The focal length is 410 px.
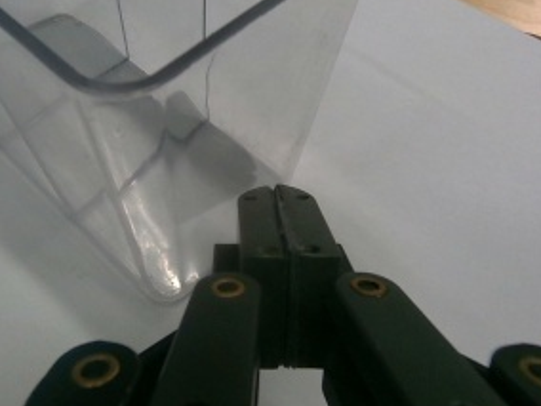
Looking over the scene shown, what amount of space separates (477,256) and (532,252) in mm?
20

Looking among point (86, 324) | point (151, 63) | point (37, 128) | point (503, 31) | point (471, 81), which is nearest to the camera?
point (37, 128)

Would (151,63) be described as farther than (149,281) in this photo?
Yes

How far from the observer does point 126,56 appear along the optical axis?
6.28 inches

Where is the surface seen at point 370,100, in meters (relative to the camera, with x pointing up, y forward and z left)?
(0.041, 0.168, -0.039)

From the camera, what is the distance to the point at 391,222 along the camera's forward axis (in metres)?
0.14

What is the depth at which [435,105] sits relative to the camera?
172mm

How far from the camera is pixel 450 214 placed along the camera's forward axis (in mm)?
147

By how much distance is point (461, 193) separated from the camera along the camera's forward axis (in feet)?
0.50

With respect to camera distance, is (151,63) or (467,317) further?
(151,63)

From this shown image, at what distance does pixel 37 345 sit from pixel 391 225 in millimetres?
113

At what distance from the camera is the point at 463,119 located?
170mm

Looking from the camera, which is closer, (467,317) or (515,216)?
(467,317)

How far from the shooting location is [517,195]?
0.511ft

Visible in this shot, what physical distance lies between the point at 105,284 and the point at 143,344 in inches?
0.82

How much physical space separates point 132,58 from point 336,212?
0.326 feet

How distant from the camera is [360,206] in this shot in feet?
0.47

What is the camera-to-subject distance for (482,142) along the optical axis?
6.53 inches

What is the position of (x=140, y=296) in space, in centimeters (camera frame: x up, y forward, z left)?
(-2.7, 11.7, 3.8)

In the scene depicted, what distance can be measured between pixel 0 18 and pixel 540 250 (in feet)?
0.53

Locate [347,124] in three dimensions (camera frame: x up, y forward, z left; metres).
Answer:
(0.030, 0.160, -0.029)

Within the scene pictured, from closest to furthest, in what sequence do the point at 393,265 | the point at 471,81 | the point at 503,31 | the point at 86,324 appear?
1. the point at 86,324
2. the point at 393,265
3. the point at 471,81
4. the point at 503,31
